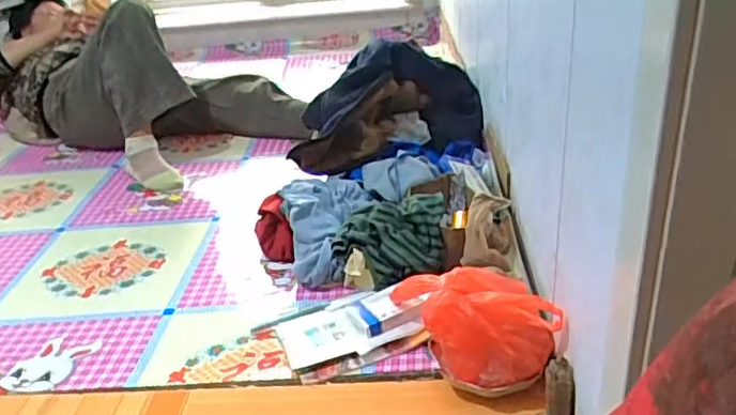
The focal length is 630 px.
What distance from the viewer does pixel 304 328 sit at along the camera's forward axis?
103.3 centimetres

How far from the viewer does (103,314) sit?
45.56 inches

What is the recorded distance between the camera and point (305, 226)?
1.217 m

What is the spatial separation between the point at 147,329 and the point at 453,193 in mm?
630

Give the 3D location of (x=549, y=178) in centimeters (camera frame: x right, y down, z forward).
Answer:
(25.2, -4.1, 88.0)

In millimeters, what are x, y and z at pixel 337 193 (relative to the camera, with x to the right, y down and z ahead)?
(-63, -30, 1308)

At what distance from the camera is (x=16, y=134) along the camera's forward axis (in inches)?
82.52

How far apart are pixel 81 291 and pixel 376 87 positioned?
778 mm

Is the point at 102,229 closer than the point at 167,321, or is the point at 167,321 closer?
the point at 167,321

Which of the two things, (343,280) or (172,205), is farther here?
(172,205)

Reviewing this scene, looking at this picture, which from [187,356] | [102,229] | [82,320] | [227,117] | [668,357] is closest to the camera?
[668,357]

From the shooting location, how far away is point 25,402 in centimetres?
94.7

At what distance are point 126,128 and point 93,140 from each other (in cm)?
19.9

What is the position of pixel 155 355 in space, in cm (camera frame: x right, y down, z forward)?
(-34.1, 23.8, 101.9)

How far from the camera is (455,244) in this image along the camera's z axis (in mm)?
1086

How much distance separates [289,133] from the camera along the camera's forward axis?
1.997m

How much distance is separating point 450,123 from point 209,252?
24.03 inches

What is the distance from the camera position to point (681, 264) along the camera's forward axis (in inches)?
18.62

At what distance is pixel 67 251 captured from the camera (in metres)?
1.373

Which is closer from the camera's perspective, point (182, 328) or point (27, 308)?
point (182, 328)

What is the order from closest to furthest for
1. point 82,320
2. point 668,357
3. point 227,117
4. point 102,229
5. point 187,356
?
1. point 668,357
2. point 187,356
3. point 82,320
4. point 102,229
5. point 227,117

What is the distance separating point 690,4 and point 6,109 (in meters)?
2.245

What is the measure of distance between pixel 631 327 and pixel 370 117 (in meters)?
1.003
